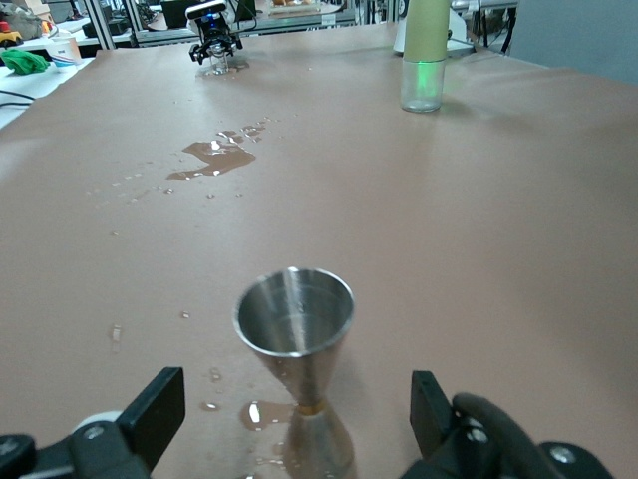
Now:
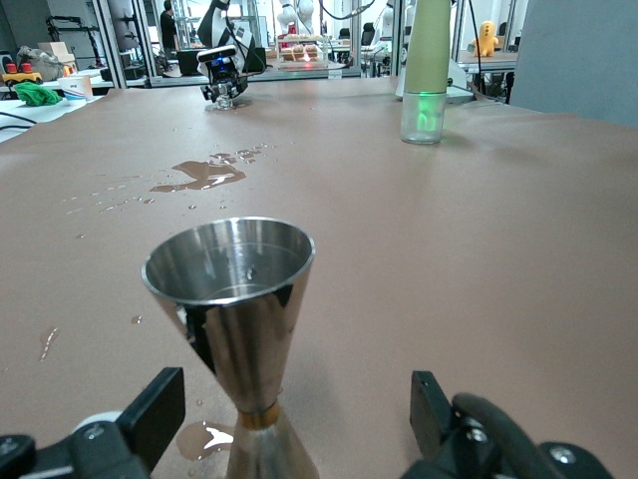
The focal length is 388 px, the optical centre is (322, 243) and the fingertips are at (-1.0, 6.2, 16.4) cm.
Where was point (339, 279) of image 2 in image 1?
[353, 268]
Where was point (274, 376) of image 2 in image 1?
[324, 382]
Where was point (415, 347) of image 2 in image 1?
[422, 331]
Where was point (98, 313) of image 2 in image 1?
[150, 310]
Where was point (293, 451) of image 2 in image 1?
[336, 429]
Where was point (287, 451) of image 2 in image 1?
[331, 429]
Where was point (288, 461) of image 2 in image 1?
[332, 435]
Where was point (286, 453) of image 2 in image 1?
[331, 430]
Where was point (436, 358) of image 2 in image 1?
[439, 341]
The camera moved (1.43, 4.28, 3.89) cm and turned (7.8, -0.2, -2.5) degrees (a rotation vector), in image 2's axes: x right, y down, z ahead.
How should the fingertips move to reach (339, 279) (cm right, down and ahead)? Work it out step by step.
In image 1: (353, 268)
Lens distortion: small
With the camera's turn undone = (353, 268) rotated by (-7.8, 0.2, 2.5) degrees = (353, 323)
Parallax in y = 323 − 279 = 44 px
Pixels from centre = 323 − 243 = 80 px
Depth = (focal length × move down − pixels from centre × move ahead) ÷ parallax = (388 × 4.28 − 80 × 3.89) ÷ 44 = (1660.64 − 311.2) ÷ 44 = 1349.44 ÷ 44 = 30.7 cm
Right of the camera = (x − centre x) × depth ÷ focal length = (339 − 322) × 30.7 ÷ 388 = 1.3 cm
Down from the camera = (y − centre y) × depth ÷ focal length = (279 − 243) × 30.7 ÷ 388 = 2.8 cm
From the fingertips = (right, down, depth) − fingertips = (1.3, 2.8, 30.7) − (-1.0, 6.2, 16.4) = (2.3, -3.4, 14.3) cm
Between the fingers? no
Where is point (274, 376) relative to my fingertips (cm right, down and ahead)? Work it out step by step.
In image 1: (324, 382)
Lens distortion: small
With the camera's turn undone = (324, 382) rotated by (-7.8, 0.2, 2.5) degrees = (318, 445)
Parallax in y = 445 − 376 = 69 px
Pixels from centre = 445 − 243 = 202 px
Depth = (focal length × move down − pixels from centre × move ahead) ÷ parallax = (388 × 4.28 − 202 × 3.89) ÷ 69 = (1660.64 − 785.78) ÷ 69 = 874.86 ÷ 69 = 12.7 cm
Right of the camera = (x − centre x) × depth ÷ focal length = (274 − 322) × 12.7 ÷ 388 = -1.6 cm
Down from the camera = (y − centre y) × depth ÷ focal length = (376 − 243) × 12.7 ÷ 388 = 4.4 cm
From the fingertips = (right, down, depth) − fingertips = (-1.6, 4.4, 12.7) − (-1.0, 6.2, 16.4) = (-0.6, -1.8, -3.7) cm
Between the fingers? no
